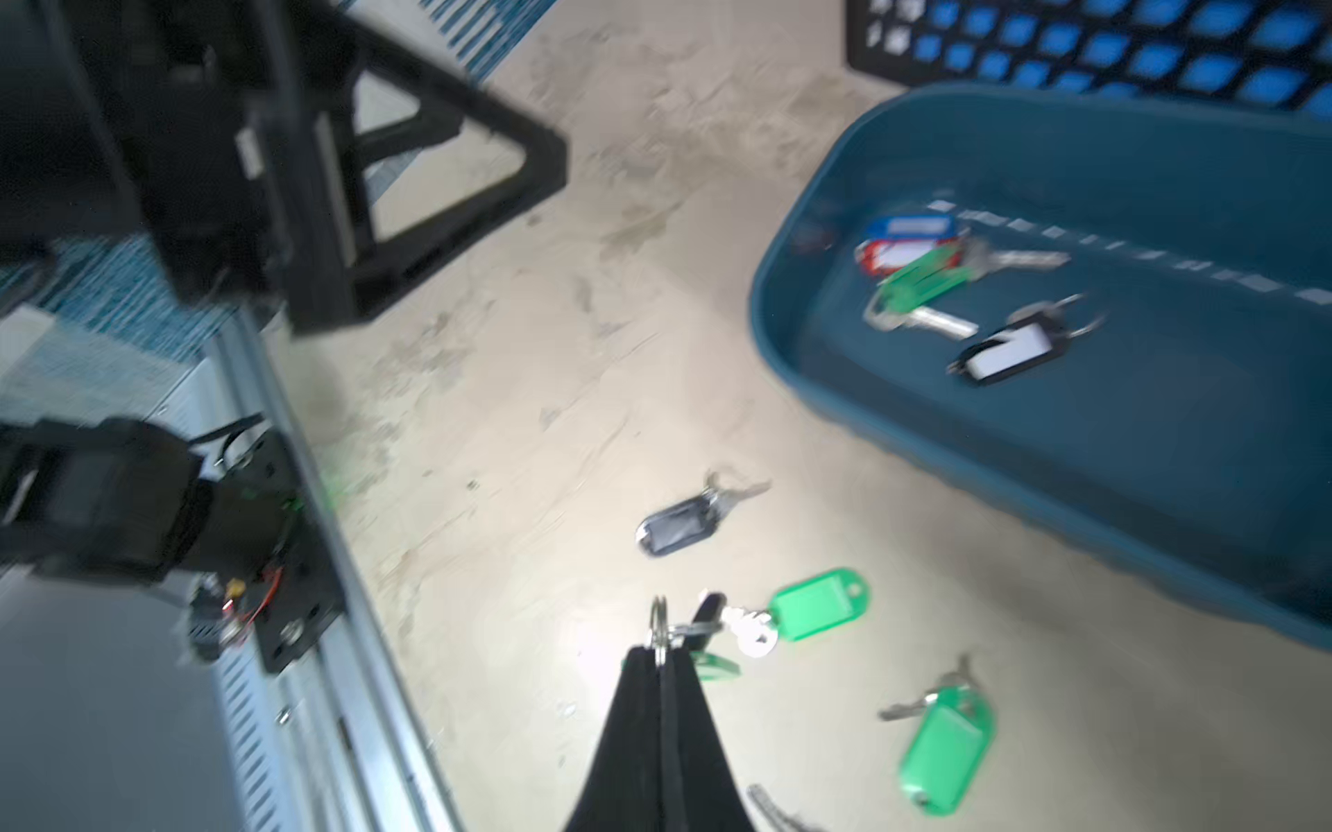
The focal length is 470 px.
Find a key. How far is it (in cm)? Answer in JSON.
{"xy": [1034, 339], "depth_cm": 23.1}
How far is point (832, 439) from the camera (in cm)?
25.7
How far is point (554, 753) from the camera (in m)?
0.252
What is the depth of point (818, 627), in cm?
22.6
